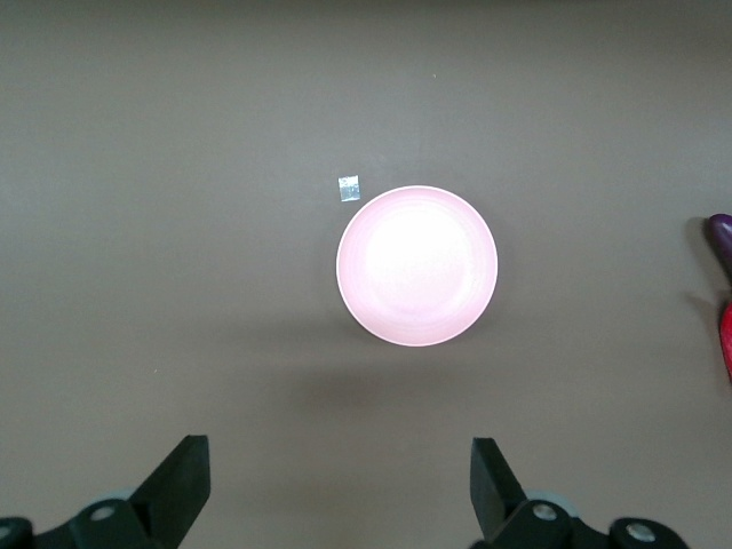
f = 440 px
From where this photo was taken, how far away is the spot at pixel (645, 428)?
23.2 inches
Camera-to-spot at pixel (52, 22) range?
21.2 inches
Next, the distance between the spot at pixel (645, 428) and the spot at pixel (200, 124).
27.7 inches
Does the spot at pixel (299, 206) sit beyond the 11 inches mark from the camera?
yes
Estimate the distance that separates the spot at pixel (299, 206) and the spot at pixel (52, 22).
14.7 inches
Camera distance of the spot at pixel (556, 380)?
23.0 inches
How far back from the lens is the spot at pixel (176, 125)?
21.7 inches
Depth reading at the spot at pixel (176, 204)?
22.1 inches
